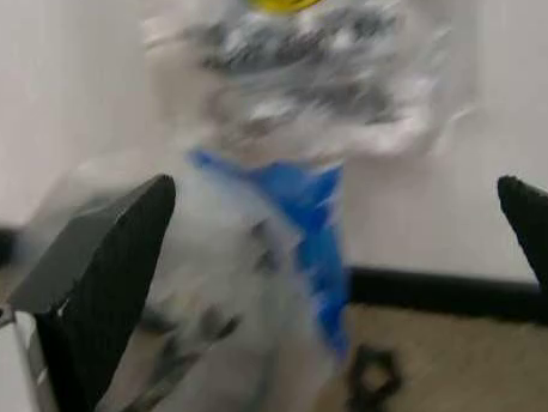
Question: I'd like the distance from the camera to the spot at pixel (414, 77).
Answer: 15.7 in

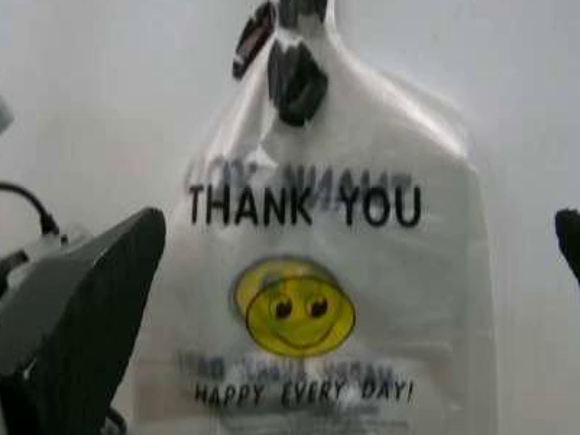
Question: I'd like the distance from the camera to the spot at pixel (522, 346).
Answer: 16.7 in

